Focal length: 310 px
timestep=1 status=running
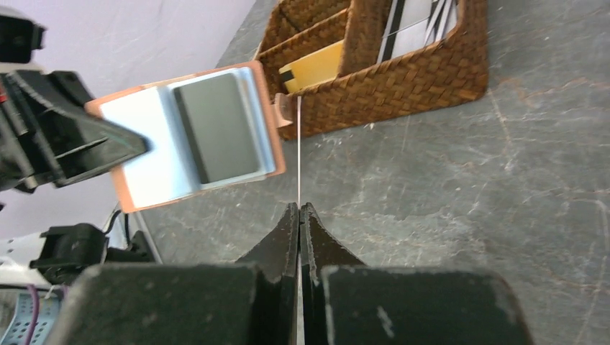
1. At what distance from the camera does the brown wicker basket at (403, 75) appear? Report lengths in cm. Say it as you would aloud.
Twenty-seven centimetres
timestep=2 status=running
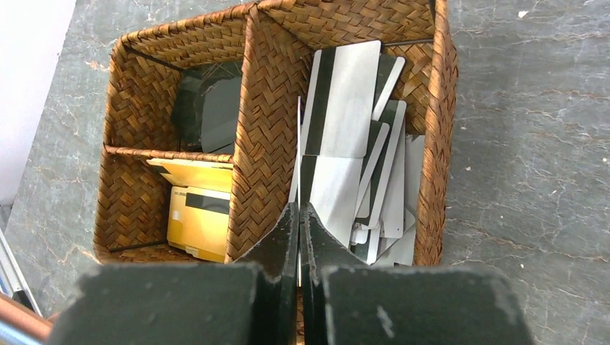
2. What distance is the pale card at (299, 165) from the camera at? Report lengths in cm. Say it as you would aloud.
Twenty-three centimetres
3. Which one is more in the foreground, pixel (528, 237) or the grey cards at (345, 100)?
Pixel (528, 237)
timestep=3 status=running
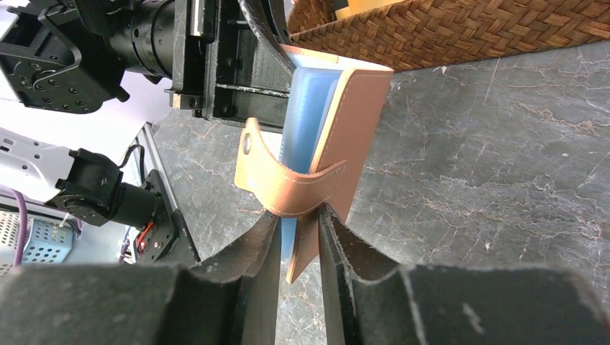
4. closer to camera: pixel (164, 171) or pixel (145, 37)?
Pixel (145, 37)
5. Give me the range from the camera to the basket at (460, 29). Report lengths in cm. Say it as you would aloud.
Twenty-three centimetres
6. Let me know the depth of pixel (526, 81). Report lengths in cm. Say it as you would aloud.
Twenty-three centimetres
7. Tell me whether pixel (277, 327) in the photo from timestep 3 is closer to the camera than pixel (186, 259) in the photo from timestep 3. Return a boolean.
True
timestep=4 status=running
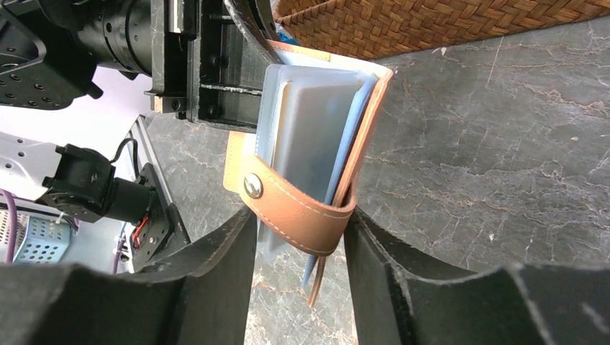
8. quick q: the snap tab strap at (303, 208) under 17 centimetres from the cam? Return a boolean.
True
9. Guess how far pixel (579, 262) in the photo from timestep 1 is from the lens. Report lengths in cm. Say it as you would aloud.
Nineteen centimetres
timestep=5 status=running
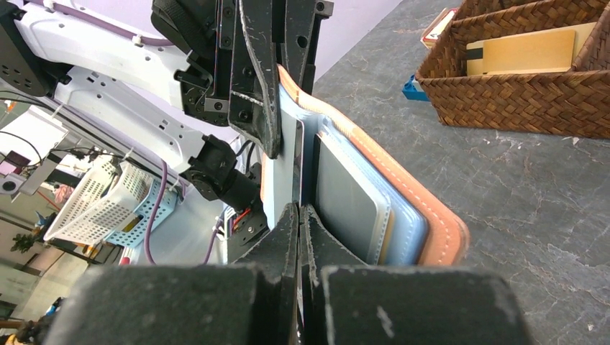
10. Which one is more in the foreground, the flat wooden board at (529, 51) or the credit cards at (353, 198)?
The credit cards
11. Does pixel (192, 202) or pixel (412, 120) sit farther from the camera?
Pixel (192, 202)
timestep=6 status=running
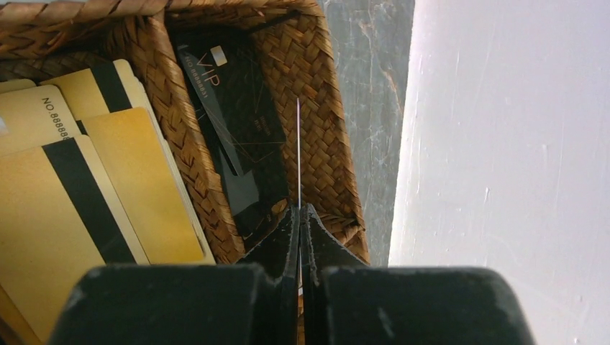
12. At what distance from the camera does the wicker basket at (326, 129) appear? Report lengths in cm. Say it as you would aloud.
Twenty centimetres
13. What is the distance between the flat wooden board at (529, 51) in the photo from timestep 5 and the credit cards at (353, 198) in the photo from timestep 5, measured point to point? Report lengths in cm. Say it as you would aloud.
Thirty-three centimetres
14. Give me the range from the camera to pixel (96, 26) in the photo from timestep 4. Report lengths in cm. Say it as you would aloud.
Twenty-one centimetres
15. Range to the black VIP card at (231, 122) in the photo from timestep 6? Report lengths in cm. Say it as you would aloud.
Twenty centimetres
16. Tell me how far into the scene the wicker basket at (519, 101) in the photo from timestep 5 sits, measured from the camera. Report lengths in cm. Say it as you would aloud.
Twenty-eight centimetres
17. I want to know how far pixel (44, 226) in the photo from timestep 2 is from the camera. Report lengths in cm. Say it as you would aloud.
Forty-eight centimetres
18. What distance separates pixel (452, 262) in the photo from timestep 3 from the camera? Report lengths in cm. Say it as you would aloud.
Twenty-one centimetres
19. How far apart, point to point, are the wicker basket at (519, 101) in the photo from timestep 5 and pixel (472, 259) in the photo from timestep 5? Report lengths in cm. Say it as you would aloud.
Fifteen centimetres
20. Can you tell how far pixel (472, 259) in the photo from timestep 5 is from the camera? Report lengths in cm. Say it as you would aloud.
Twenty-eight centimetres
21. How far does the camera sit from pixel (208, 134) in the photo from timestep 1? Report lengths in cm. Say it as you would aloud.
Twenty-seven centimetres
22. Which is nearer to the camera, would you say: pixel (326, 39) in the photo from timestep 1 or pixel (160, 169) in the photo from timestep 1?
Pixel (160, 169) in the photo from timestep 1
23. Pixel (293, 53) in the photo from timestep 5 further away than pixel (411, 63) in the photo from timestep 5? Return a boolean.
False
